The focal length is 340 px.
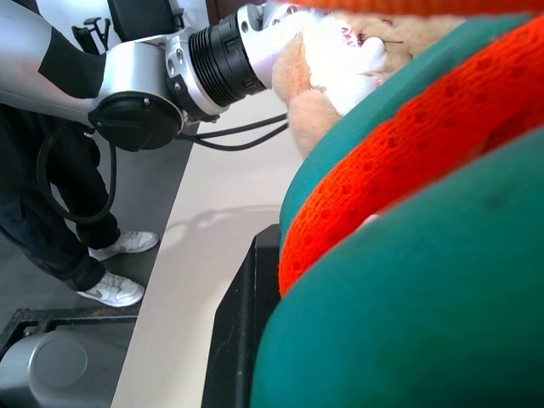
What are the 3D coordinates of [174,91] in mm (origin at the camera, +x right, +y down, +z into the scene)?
(-68, -82, 244)

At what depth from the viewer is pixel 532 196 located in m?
0.046

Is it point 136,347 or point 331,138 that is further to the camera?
point 136,347

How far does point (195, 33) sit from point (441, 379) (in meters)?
0.254

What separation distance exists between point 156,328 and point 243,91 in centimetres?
20.0

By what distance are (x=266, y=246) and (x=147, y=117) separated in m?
0.203

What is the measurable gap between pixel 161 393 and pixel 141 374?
0.077ft

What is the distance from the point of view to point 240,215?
0.359 metres

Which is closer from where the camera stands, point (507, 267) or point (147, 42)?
point (507, 267)

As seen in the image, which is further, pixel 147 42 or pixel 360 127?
pixel 147 42

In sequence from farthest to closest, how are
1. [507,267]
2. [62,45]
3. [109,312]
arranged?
[109,312], [62,45], [507,267]

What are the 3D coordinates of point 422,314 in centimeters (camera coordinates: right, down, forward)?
(2.2, 1.6, 4.7)

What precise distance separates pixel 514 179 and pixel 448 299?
20 millimetres

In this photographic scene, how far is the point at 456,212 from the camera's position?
0.050 m

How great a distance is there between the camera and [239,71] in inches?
9.12

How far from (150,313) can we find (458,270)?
0.918 feet

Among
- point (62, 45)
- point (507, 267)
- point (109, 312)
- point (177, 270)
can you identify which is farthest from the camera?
point (109, 312)

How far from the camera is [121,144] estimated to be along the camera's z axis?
26.4cm

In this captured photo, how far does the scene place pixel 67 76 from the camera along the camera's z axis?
22.8 centimetres

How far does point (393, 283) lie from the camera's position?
0.162 ft

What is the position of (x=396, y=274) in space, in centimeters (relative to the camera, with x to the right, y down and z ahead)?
(1.9, 1.1, 5.0)

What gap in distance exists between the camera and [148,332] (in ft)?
0.887

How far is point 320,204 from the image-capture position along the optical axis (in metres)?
0.060
